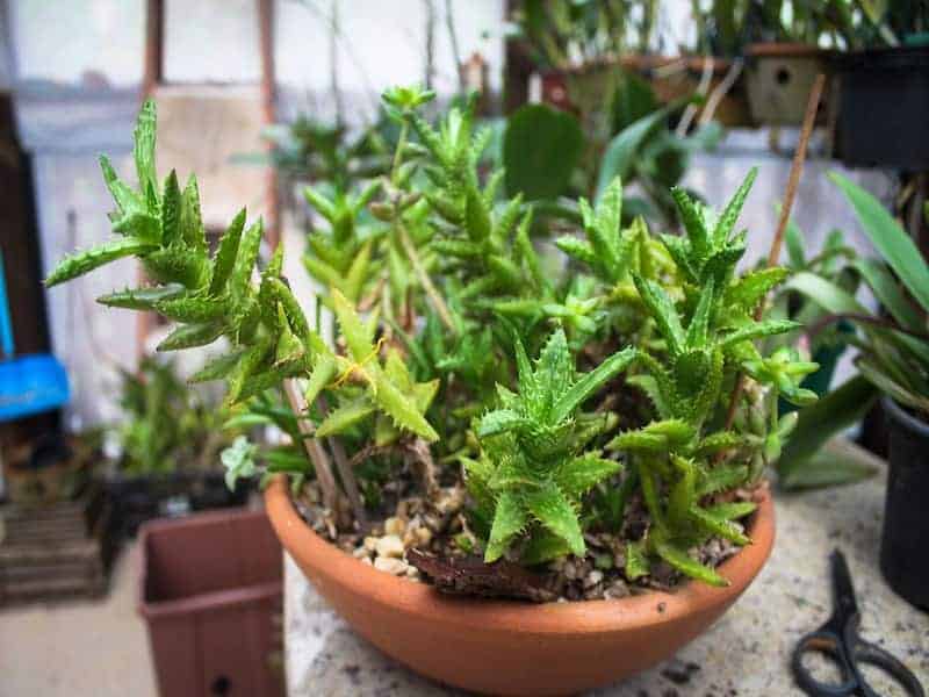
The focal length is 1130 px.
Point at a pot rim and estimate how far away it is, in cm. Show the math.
Position in the image: (512, 613)
Edges: (300, 565), (735, 596)
Size in pixels = √((735 − 300)² + (596 − 565)²) = 436 px
Real size ≈ 21.9 cm
Depth = focal length × real size ÷ size in pixels = 1130 × 21.9 ÷ 436 = 56.8 cm
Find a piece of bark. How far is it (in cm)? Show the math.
Position in the image: (482, 577)
Edges: (407, 560), (554, 593)
Size in pixels = √((554 − 407)² + (593 − 560)²) = 151 px
Real size ≈ 7.4 cm
Depth = focal length × real size ÷ size in pixels = 1130 × 7.4 ÷ 151 = 55.4 cm
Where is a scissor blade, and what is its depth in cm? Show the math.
Position in the image: (843, 584)
Edges: (835, 550), (849, 615)
Size in pixels = √((849 − 835)² + (615 − 550)²) = 66 px
Real size ≈ 4.2 cm
Depth = focal length × real size ÷ size in pixels = 1130 × 4.2 ÷ 66 = 71.9 cm
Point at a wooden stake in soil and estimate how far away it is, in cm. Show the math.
Position in the image: (782, 220)
Edges: (726, 429), (820, 73)
Size in pixels = √((820 − 726)² + (429 − 73)²) = 368 px
Real size ≈ 19.1 cm
Depth = focal length × real size ÷ size in pixels = 1130 × 19.1 ÷ 368 = 58.6 cm
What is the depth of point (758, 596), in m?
0.723
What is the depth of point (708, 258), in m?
0.553
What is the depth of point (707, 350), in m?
0.550
